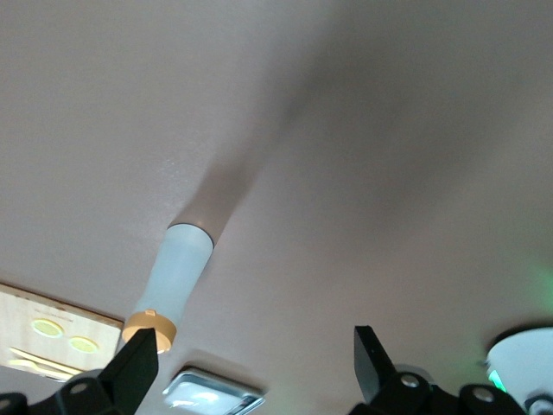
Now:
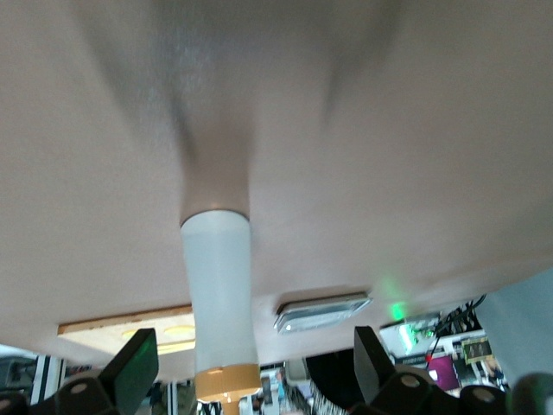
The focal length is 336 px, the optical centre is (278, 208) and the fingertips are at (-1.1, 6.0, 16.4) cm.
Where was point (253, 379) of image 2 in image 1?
[171, 336]
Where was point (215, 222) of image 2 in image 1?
[193, 236]
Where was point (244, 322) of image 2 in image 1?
[181, 301]
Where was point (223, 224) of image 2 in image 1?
[196, 240]
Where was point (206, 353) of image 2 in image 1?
[148, 302]
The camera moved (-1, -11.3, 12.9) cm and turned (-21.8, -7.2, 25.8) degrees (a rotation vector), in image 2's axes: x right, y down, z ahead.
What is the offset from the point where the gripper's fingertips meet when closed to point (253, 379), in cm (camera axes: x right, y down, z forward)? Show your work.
Same point in image 1: (171, 336)
Lens distortion: small
Without the rotation = (171, 336) rotated by (21.8, 7.2, -25.8) degrees = (254, 226)
Disparity in y = 226 - 379 = -153 px
Pixels from centre = 226 - 208 = 18 px
Depth = (focal length * move down - pixels from centre * move ahead) / disparity = (336 * (-11.3) - 18 * 12.9) / (-153) = (-3796.8 - 232.2) / (-153) = -4029 / (-153) = 26.3 cm
Right of the camera = (x - centre x) * depth / focal length = (253 - 278) * 26.3 / 336 = -2.0 cm
Down from the camera = (y - centre y) * depth / focal length = (379 - 208) * 26.3 / 336 = 13.4 cm
From the fingertips = (right, down, depth) - fingertips = (-2.0, 13.4, 26.3) - (-1.1, 6.0, 16.4) = (-0.9, 7.4, 9.9) cm
If I closed now, would that point be between the fingertips? no
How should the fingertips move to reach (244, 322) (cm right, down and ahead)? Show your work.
Same point in image 1: (181, 301)
Lens distortion: small
Without the rotation = (181, 301) rotated by (21.8, 7.2, -25.8) degrees = (247, 196)
Disparity in y = 196 - 322 = -126 px
Pixels from centre = 196 - 208 = -12 px
Depth = (focal length * move down - pixels from centre * move ahead) / disparity = (336 * (-11.3) - (-12) * 12.9) / (-126) = (-3796.8 - (-154.8)) / (-126) = -3642 / (-126) = 28.9 cm
Right of the camera = (x - centre x) * depth / focal length = (244 - 278) * 28.9 / 336 = -2.9 cm
Down from the camera = (y - centre y) * depth / focal length = (322 - 208) * 28.9 / 336 = 9.8 cm
From the fingertips = (right, down, depth) - fingertips = (-2.9, 9.8, 28.9) - (-1.1, 6.0, 16.4) = (-1.8, 3.8, 12.5) cm
If I closed now, would that point be between the fingertips? no
